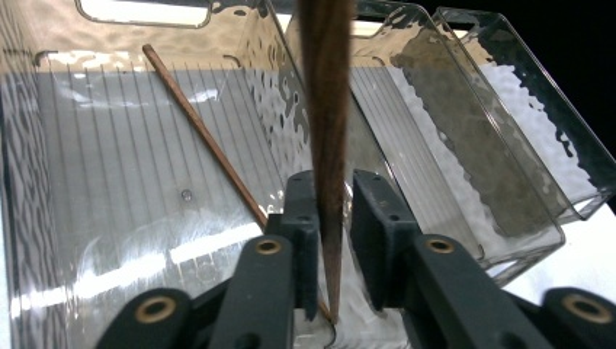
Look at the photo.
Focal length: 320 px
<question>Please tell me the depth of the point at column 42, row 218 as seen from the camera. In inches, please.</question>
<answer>Its depth is about 6.2 in.</answer>
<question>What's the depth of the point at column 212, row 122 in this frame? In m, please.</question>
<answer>It's about 0.251 m away.</answer>
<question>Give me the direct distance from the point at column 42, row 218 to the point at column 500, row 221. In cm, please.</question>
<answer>Roughly 34.6 cm.</answer>
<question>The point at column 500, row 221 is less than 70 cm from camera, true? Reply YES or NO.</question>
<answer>YES</answer>
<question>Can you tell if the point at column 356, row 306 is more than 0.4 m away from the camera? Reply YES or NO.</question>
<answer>NO</answer>
